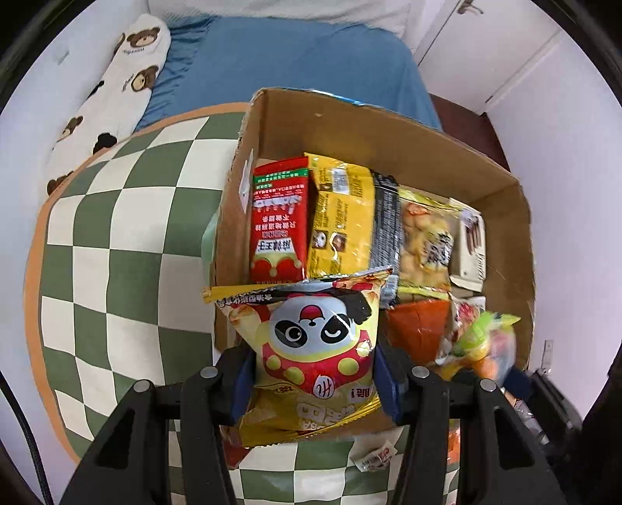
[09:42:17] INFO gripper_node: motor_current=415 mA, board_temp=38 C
i need the depth for the green-and-cream checkered mat located at (128, 233)
Reply in plain English. Looks like 20.3cm.
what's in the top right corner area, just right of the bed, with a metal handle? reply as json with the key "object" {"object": "white door"}
Between the blue sheet located at (292, 62) and the point at (306, 205), which is nearer the lens? Reply in plain English. It looks like the point at (306, 205) is nearer.
Pick the nearer of the point at (444, 199) and the yellow panda snack bag located at (311, 334). Reply in plain English. The nearer one is the yellow panda snack bag located at (311, 334).
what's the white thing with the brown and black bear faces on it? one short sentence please it looks like a pillow or some bedding with a bear print.
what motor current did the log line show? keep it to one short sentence the motor current was 415 mA.
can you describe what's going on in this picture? a black gripper is reaching in from the bottom, with a yellow snack bag with a cartoon panda between its jaws. behind it, an open cardboard box full of colorful snack packets sits on a round table with a green and white checkered top. there's a bed with blue bedding in the background.
